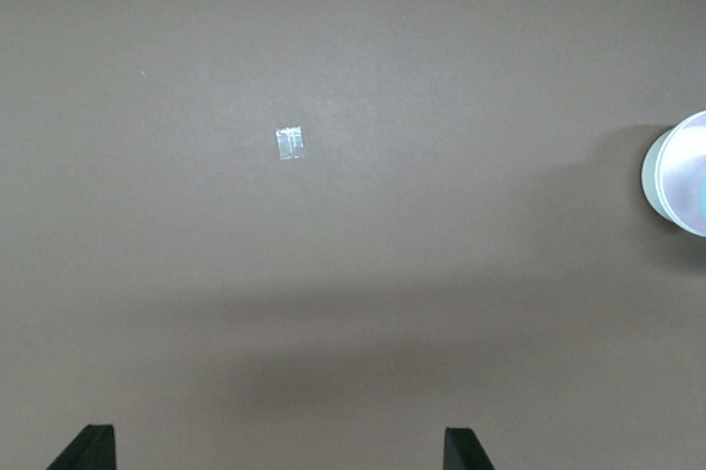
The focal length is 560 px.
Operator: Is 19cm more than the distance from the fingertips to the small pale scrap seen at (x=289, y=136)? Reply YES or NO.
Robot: NO
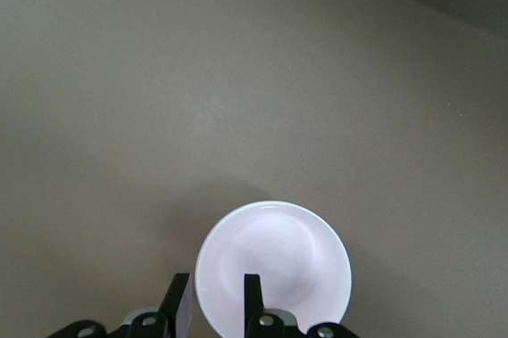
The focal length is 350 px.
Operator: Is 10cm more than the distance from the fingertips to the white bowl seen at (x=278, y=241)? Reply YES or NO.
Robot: NO
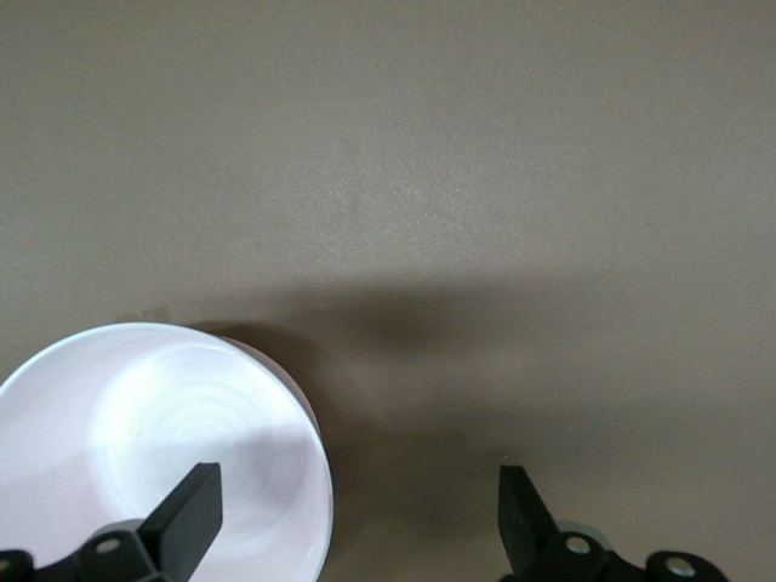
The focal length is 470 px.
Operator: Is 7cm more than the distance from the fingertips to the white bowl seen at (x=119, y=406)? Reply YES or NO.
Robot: NO
